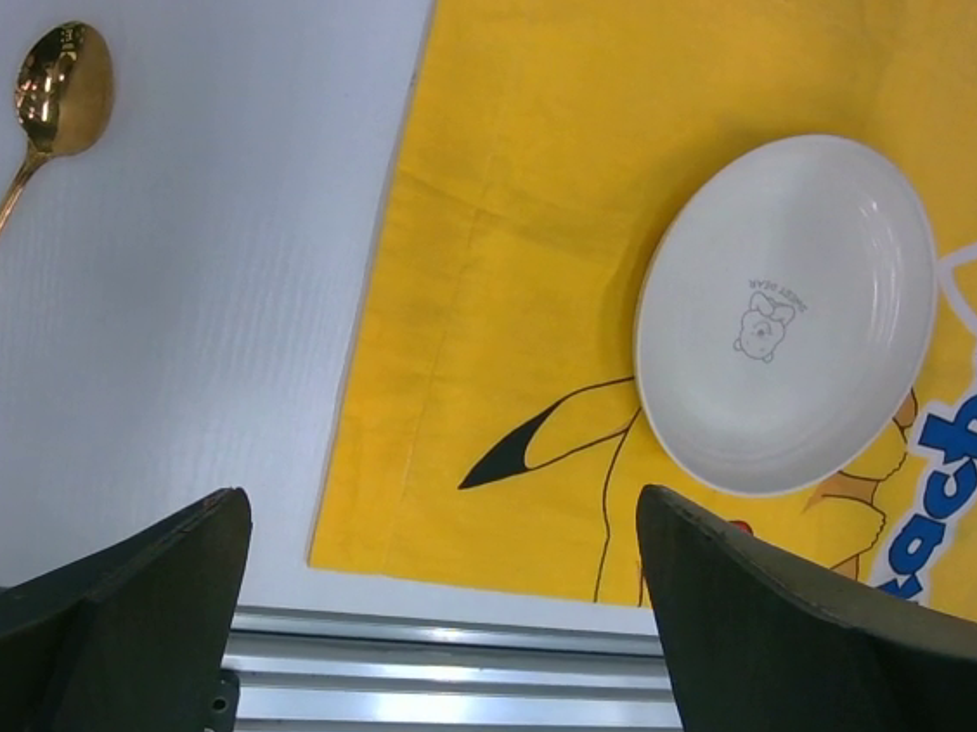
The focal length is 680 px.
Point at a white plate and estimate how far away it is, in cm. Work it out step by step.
Location: (787, 307)
Opposite edges: (703, 479), (868, 150)
Apparent size = sqrt((868 - 703)^2 + (479 - 150)^2) = 368 px
Real size ≈ 19.7 cm
Depth = focal length * real size / apparent size = 680 * 19.7 / 368 = 36.4 cm
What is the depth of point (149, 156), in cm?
28.9
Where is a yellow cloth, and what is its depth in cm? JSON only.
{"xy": [569, 122], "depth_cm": 33.2}
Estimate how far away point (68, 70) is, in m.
0.256
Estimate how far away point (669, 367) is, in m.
0.378
